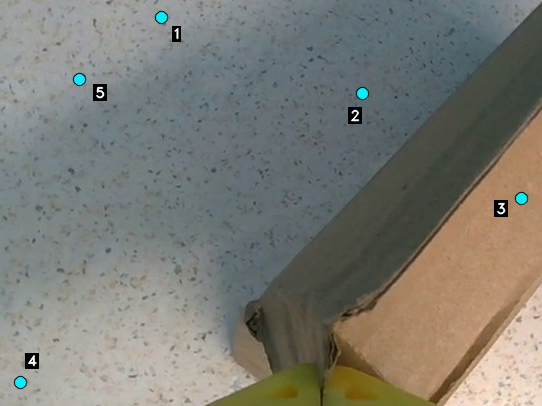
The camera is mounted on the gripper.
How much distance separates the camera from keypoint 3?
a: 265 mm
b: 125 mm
b
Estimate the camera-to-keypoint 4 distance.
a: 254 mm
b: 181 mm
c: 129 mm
a
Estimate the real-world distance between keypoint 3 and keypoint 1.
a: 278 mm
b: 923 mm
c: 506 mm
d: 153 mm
a
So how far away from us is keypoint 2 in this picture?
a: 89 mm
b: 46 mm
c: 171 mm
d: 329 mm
d
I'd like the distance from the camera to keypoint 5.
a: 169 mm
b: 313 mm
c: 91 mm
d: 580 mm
b
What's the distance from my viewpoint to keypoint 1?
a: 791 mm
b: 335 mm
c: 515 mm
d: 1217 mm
b
